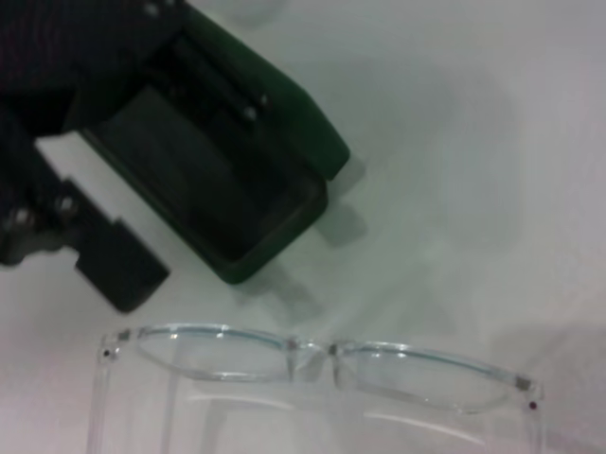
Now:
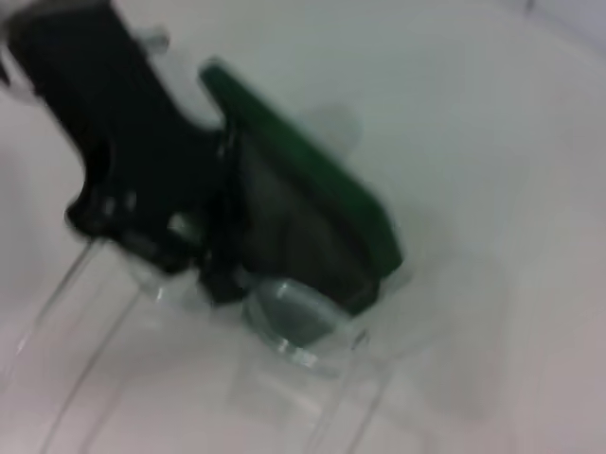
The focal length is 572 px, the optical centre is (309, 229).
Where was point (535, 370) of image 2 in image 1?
[521, 240]
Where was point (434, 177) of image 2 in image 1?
[381, 27]
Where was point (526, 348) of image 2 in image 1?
[509, 217]
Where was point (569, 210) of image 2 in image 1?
[544, 39]
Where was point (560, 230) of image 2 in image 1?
[535, 66]
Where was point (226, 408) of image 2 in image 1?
[181, 349]
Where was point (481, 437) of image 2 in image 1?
[467, 328]
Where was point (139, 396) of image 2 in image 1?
[81, 355]
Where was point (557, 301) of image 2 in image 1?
[539, 154]
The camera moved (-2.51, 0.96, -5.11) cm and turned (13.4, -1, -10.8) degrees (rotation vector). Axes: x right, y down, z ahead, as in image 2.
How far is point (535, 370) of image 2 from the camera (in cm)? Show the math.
Same point in image 1: (521, 240)
Lens distortion: small
With the camera's turn undone = (521, 240) rotated by (-13.4, 1, 10.8) degrees = (522, 420)
Disparity in y = 420 - 370 = 50 px
Pixels from centre = 420 - 229 = 191 px
Depth = (focal length * move down - pixels from centre * move ahead) / disparity = (572 * 0.96 - 191 * (-5.11)) / 50 = (549.12 - (-976.01)) / 50 = 1525.13 / 50 = 30.5 cm
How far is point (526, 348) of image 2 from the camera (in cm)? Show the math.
Same point in image 1: (509, 217)
Lens distortion: small
With the camera's turn undone = (509, 217) rotated by (-13.4, 1, 10.8) degrees = (512, 393)
Disparity in y = 393 - 348 = 45 px
Pixels from centre = 393 - 229 = 164 px
Depth = (focal length * move down - pixels from centre * move ahead) / disparity = (572 * 0.96 - 164 * (-5.11)) / 45 = (549.12 - (-838.04)) / 45 = 1387.16 / 45 = 30.8 cm
